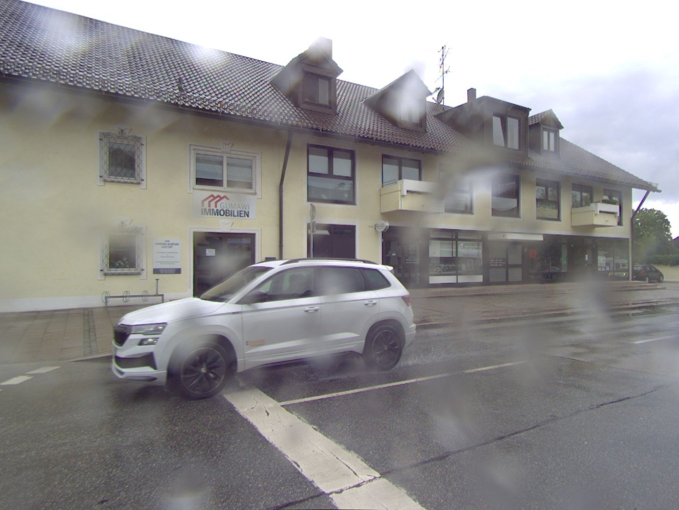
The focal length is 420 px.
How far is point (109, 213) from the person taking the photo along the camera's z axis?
1256 cm

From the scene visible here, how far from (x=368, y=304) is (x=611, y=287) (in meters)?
22.2

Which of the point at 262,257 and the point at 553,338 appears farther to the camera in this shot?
the point at 262,257

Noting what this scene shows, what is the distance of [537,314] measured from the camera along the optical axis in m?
12.7

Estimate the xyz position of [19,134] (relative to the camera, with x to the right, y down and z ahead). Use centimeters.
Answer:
(-887, -321, 1145)

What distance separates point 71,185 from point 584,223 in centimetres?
2616

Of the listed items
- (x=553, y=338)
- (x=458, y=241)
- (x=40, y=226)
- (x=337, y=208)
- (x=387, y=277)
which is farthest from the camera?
(x=458, y=241)

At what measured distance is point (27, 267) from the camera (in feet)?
37.8

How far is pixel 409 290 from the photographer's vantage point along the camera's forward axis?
651 cm

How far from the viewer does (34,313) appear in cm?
1148

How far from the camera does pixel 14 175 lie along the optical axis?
37.4ft

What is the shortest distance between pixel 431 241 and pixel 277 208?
793 centimetres

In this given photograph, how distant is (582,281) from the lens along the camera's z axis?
23084 millimetres

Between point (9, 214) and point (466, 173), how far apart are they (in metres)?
18.1

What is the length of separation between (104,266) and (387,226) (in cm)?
1068

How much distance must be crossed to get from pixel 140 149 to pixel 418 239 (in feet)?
38.1

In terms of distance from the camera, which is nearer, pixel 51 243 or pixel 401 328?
pixel 401 328

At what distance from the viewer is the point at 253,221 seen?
14.9 m

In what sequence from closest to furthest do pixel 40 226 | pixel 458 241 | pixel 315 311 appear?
pixel 315 311 → pixel 40 226 → pixel 458 241

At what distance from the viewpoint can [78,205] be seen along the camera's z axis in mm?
12172

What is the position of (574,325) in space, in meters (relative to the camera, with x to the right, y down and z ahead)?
(5.75, 1.65, 10.32)

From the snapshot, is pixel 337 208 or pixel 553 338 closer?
pixel 553 338

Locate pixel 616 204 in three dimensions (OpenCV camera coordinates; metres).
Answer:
(17.93, -3.15, 27.36)
